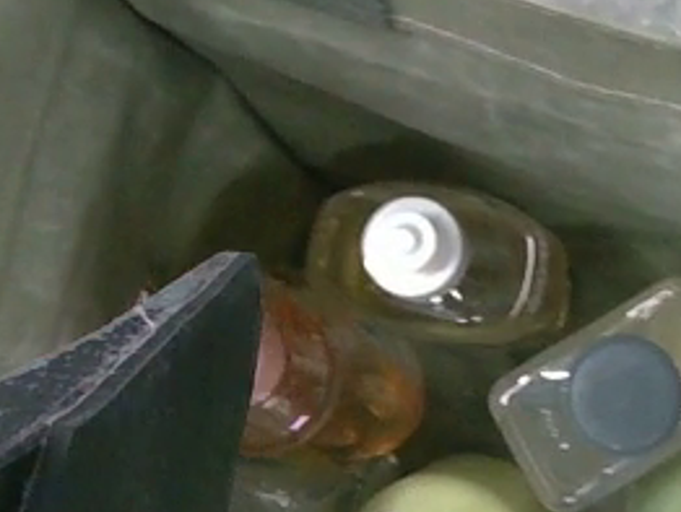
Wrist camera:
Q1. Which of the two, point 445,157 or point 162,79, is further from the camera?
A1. point 445,157

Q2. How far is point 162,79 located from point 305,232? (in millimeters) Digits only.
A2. 173

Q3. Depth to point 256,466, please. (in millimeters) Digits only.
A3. 338

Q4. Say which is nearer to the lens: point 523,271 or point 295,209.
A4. point 523,271

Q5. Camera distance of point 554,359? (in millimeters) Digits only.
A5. 306

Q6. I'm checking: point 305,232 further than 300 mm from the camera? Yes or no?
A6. yes

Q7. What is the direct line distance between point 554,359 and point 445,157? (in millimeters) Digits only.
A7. 81

